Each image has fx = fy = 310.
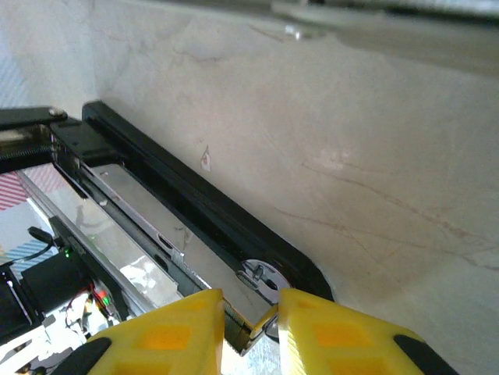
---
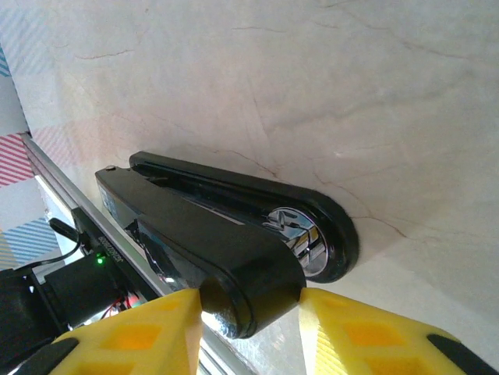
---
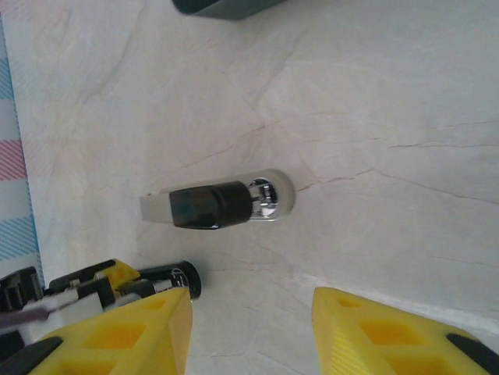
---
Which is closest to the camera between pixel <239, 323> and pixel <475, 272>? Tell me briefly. Going with pixel <475, 272>.
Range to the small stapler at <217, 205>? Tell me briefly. Depth: 176 millimetres.
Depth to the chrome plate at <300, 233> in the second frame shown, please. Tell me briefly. It's 110 millimetres away.
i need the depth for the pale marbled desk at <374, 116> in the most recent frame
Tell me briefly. I'd estimate 171 millimetres.
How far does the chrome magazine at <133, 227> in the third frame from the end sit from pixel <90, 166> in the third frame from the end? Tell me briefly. roughly 33 millimetres
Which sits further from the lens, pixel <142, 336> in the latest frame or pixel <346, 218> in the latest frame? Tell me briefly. Pixel <346, 218> in the latest frame.
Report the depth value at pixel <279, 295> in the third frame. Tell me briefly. Around 234 millimetres.
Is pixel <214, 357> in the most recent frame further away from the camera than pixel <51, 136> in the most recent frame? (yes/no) No.
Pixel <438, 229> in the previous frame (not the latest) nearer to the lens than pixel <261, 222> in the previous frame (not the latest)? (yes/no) Yes.
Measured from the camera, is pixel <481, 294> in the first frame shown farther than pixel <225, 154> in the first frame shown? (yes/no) No.
